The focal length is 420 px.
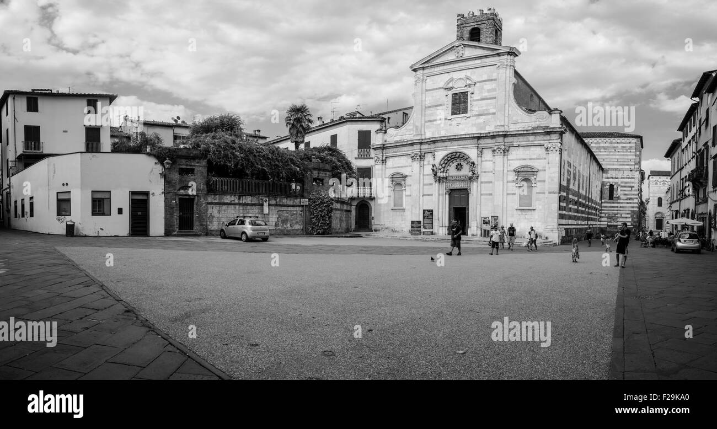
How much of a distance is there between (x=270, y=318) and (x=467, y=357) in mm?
2874

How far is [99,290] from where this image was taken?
741 cm

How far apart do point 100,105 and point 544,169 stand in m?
36.6

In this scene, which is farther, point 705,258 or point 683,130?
point 683,130

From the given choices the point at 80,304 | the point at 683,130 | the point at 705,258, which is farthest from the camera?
the point at 683,130

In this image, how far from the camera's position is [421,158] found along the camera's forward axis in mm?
33906

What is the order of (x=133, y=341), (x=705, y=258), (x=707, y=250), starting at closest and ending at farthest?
(x=133, y=341), (x=705, y=258), (x=707, y=250)

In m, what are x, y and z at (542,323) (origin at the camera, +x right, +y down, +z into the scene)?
(2.65, 1.57, 6.04)

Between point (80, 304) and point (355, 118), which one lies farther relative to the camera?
point (355, 118)

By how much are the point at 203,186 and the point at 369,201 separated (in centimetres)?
1802

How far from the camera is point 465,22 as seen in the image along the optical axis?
3350 cm

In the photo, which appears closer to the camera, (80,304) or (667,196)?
(80,304)

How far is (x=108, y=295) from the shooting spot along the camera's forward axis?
279 inches

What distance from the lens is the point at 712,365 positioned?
4379mm

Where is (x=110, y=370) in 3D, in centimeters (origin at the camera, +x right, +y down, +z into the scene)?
(-240, 151, 407)

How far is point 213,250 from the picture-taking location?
1673cm

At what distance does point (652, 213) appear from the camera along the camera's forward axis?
73312 millimetres

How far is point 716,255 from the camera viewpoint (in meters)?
20.3

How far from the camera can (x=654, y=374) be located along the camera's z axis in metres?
4.14

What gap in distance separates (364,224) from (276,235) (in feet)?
45.9

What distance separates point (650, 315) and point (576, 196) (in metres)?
33.3

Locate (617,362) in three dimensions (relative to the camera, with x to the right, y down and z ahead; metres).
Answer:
(2.75, 1.57, 4.48)

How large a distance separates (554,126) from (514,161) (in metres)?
3.41
